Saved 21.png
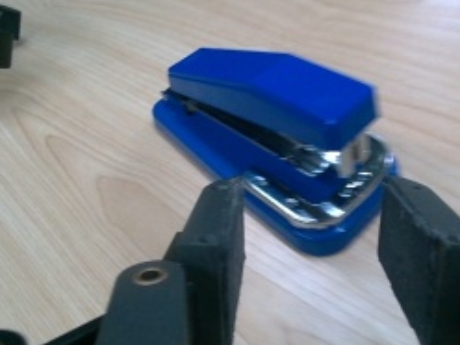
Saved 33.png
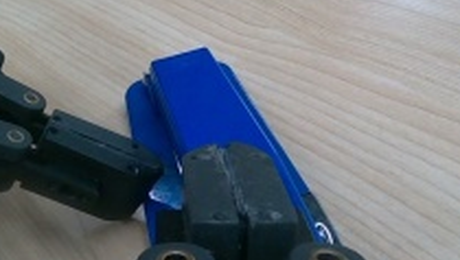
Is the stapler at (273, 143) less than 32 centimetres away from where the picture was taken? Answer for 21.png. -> Yes
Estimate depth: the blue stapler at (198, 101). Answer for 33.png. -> Maybe 16.9 centimetres.
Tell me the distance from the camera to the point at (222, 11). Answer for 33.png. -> The depth is 26.0 centimetres.
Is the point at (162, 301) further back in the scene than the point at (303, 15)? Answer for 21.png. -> No
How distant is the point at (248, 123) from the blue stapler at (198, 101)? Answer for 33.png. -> I get 2.2 centimetres.
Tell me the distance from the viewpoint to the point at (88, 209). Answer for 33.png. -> Its depth is about 14.8 centimetres.
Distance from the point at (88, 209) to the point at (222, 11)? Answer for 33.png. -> Roughly 14.8 centimetres in a straight line.
